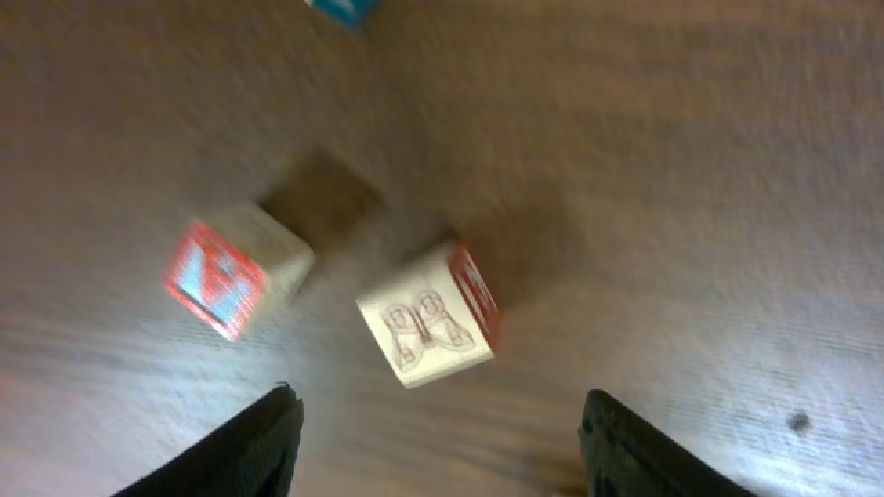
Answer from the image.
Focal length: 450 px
**Question:** how much do we translate the arm in the plane normal to the approach direction to target the red-lettered wooden cube seen at <431, 315>
**Answer:** 0.2 centimeters left, 0.1 centimeters up.

